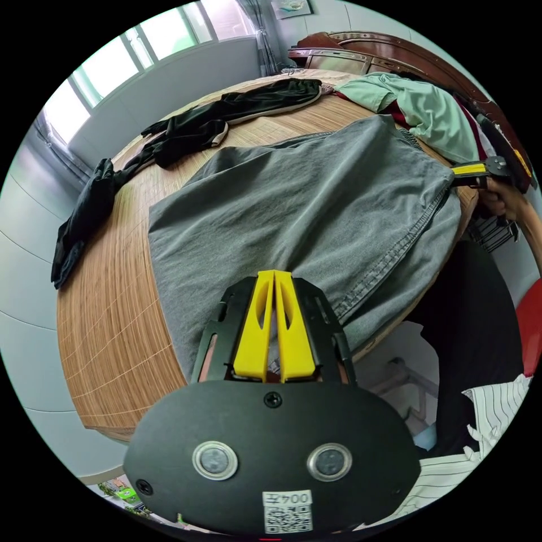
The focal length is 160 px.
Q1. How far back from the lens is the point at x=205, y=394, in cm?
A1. around 4.5cm

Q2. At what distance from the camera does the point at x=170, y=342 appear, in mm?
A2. around 203mm

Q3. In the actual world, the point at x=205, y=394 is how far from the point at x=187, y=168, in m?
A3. around 0.490m

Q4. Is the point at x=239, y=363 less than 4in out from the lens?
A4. yes

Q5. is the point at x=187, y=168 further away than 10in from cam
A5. yes

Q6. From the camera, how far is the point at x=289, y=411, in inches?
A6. around 1.7in

